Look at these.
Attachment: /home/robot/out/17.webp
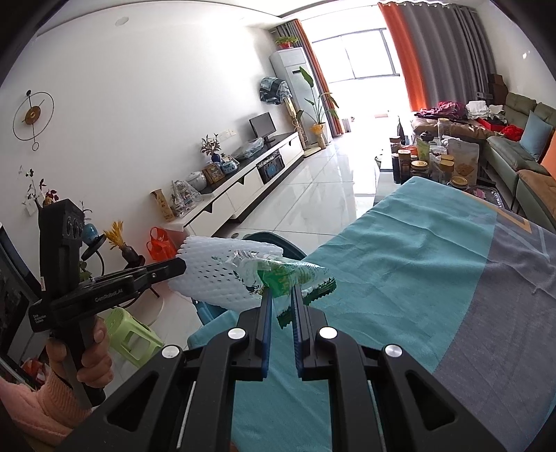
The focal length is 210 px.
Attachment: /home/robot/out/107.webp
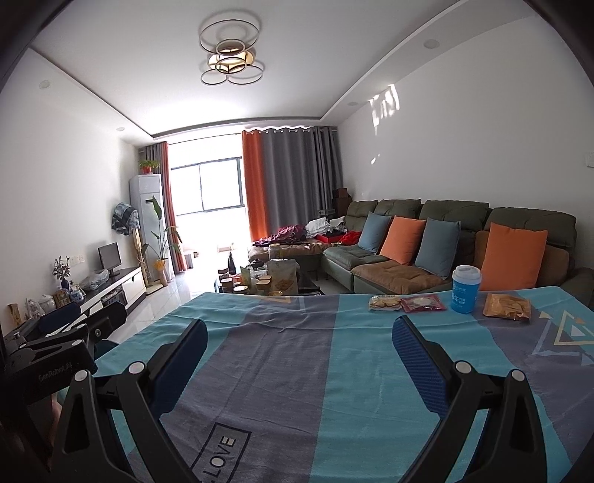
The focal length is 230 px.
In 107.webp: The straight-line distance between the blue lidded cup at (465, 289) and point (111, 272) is 2.94 meters.
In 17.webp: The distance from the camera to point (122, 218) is 1.26 meters.
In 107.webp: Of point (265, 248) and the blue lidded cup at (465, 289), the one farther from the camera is point (265, 248).
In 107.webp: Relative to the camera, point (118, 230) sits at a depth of 2.26 meters.
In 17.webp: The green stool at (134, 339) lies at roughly 1.07 meters from the camera.
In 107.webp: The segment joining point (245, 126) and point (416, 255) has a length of 3.04 meters.
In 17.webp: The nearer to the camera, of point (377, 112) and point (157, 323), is point (157, 323).
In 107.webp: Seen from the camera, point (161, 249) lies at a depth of 2.88 meters.
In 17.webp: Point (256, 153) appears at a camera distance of 2.13 meters.
